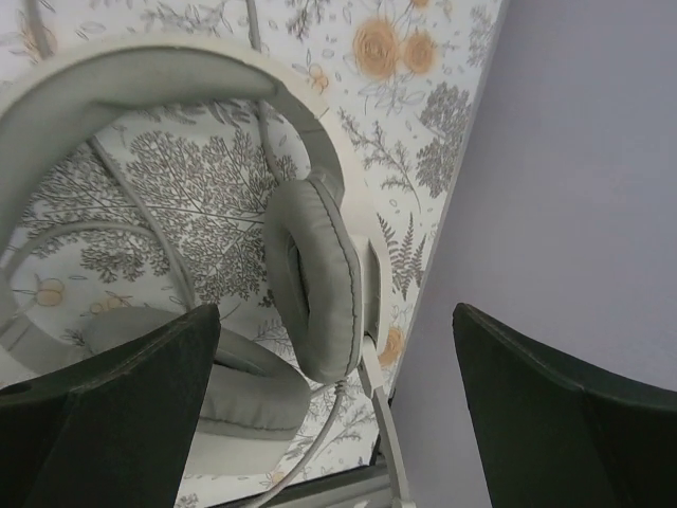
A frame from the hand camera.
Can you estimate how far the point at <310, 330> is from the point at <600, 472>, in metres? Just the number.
0.16
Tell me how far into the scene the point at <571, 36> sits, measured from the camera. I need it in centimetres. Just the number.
34
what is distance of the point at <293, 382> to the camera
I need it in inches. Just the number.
8
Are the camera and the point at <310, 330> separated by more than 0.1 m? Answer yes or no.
Yes.
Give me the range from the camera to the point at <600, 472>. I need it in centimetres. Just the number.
6
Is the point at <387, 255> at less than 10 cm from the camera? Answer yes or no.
No.
